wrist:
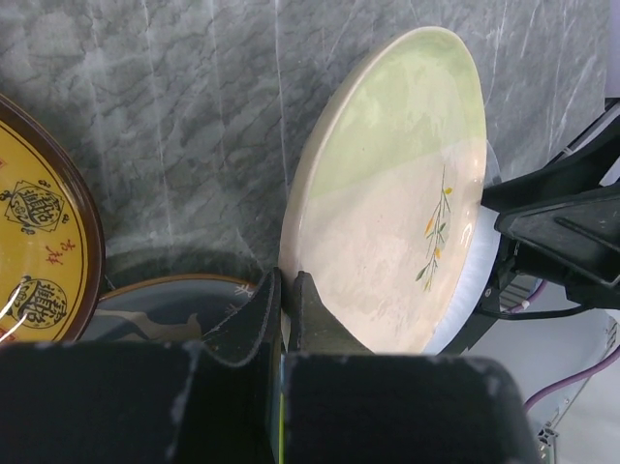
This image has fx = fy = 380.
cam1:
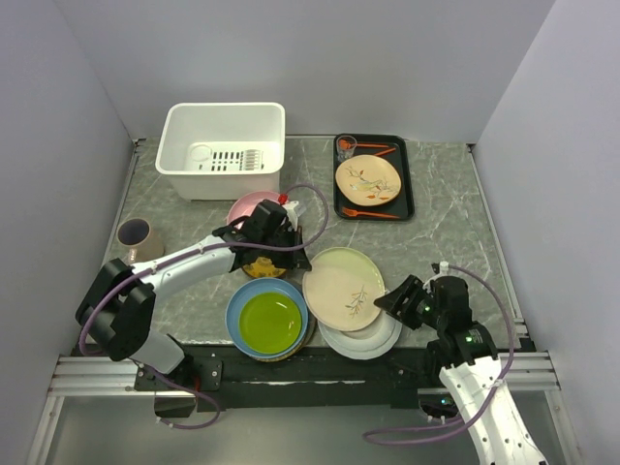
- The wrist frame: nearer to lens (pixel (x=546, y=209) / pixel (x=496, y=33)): pixel (x=546, y=209)
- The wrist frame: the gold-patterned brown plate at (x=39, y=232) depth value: 0.157 m
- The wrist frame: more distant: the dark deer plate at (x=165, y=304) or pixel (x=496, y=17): pixel (x=496, y=17)
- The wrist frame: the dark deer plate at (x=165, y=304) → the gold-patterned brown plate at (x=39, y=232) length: 0.075 m
